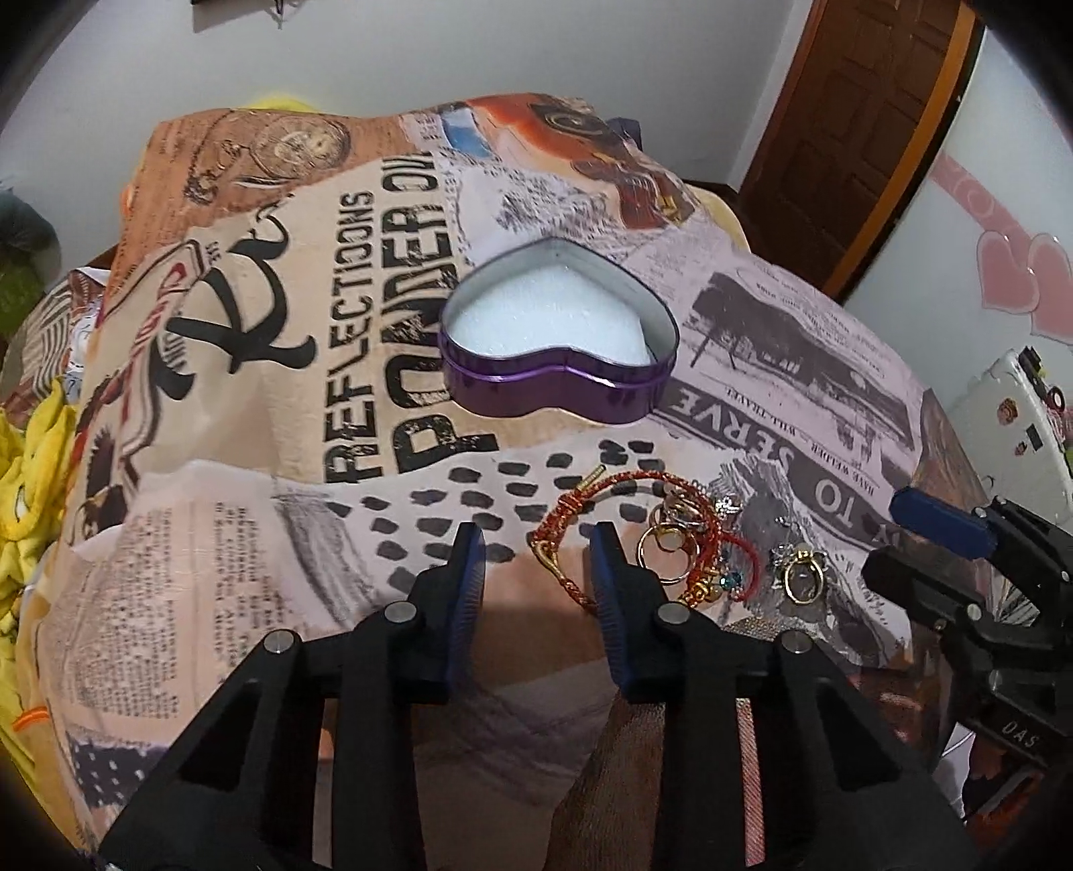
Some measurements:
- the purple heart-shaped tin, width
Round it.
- 4 inches
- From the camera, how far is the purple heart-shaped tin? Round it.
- 6 inches
